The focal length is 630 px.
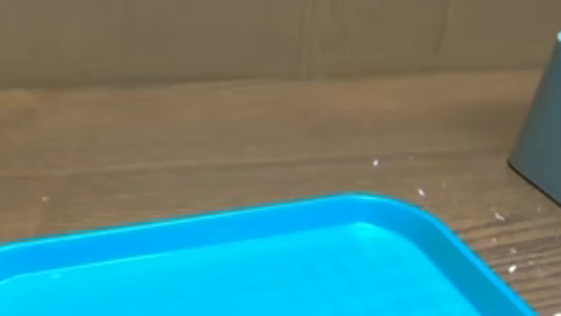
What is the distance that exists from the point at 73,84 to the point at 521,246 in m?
0.401

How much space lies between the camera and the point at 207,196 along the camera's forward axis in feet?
1.447

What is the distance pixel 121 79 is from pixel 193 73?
71 mm

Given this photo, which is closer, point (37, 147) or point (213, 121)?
point (37, 147)

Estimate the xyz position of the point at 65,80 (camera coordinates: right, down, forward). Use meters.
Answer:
(-0.208, -0.075, 0.588)

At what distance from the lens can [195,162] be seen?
0.477 m

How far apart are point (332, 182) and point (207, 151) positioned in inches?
3.92

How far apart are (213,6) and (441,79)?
0.241m

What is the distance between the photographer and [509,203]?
0.469m

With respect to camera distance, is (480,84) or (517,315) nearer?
(517,315)

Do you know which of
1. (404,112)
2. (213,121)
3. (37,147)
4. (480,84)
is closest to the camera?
(37,147)

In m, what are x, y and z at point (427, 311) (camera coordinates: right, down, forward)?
(0.077, 0.083, 0.359)

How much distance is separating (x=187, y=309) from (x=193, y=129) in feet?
0.699

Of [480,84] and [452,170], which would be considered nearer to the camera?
[452,170]

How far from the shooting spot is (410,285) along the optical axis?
0.375 metres

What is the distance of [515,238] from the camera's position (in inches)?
17.07

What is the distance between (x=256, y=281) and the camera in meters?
0.365

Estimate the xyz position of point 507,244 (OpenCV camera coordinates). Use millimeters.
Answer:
(140, 55, 426)

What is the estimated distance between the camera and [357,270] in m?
0.383

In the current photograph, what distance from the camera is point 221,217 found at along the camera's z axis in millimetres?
392

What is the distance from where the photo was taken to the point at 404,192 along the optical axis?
46.9 cm

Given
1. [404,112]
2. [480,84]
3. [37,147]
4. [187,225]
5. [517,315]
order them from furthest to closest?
[480,84]
[404,112]
[37,147]
[187,225]
[517,315]

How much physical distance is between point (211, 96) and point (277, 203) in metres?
0.207
